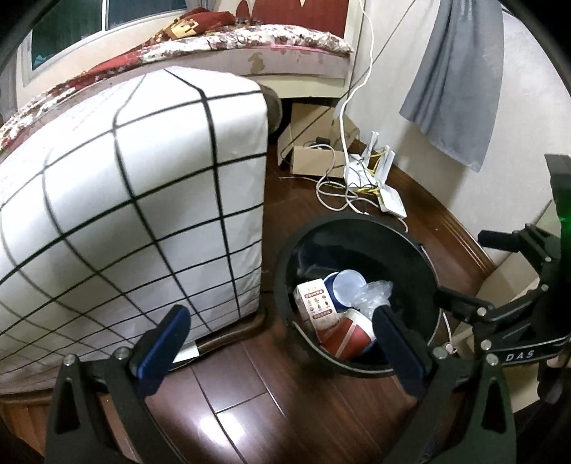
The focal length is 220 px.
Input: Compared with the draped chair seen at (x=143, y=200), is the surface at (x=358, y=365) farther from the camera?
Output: Yes
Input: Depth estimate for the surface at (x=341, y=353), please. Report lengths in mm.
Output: 274 mm
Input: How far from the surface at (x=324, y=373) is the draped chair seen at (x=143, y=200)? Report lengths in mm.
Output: 446 mm
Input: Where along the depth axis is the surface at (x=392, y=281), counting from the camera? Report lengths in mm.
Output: 356 mm
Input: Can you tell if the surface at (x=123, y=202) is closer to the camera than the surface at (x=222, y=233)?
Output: Yes
